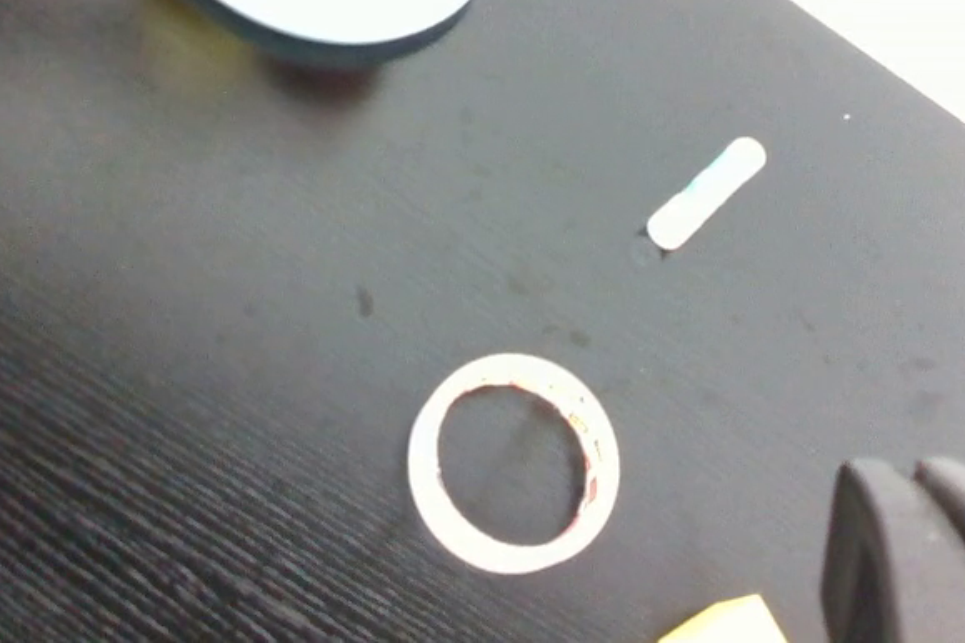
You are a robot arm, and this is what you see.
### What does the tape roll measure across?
90 mm

